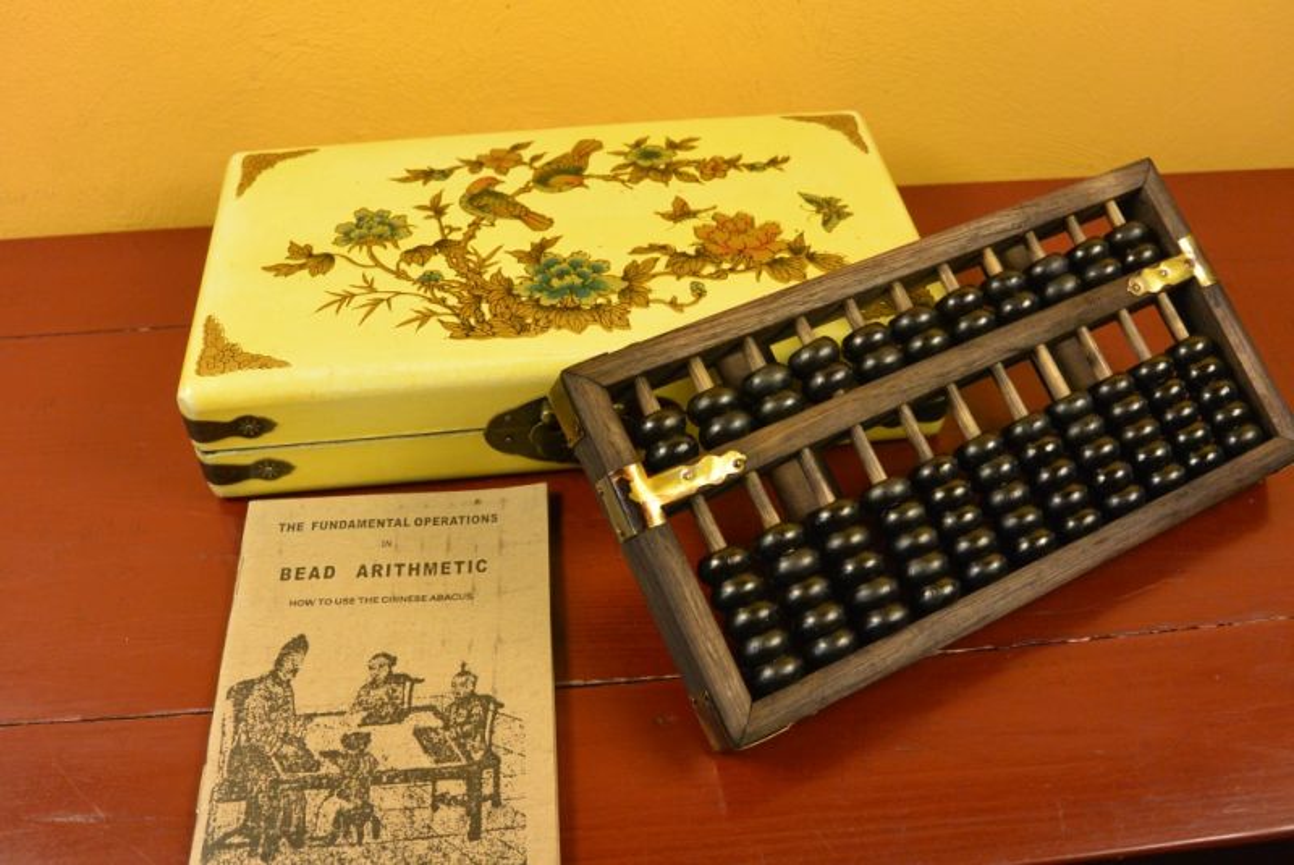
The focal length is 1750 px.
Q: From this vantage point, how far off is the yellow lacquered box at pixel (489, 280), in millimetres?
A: Roughly 745 millimetres.
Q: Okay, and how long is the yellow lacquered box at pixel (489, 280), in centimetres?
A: It's about 31.0 centimetres long.
